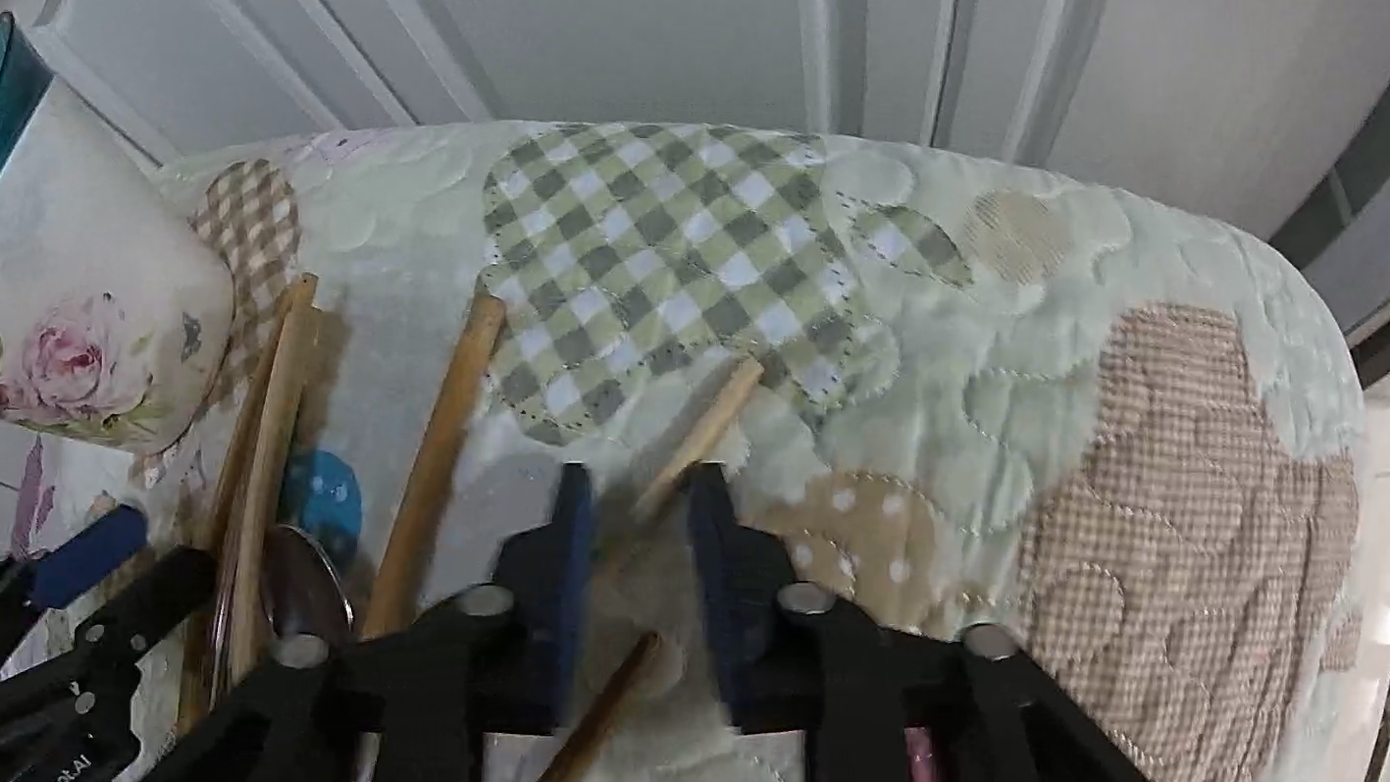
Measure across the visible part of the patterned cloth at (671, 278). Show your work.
Physical span ≈ 9.2 cm
Endpoints: (489, 288), (851, 270)
Span in pixels = √((851 - 489)² + (288 - 270)²) = 362 px
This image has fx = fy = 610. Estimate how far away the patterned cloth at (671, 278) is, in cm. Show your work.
Distance from the camera = focal length × physical span / span in pixels = 610 × 9.2 / 362 = 15.5 cm
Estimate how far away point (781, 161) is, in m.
0.149
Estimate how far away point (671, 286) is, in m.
0.145
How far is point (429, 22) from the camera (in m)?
0.388
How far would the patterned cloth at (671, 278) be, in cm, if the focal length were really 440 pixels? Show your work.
Distance from the camera = focal length × physical span / span in pixels = 440 × 9.2 / 362 = 11.2 cm
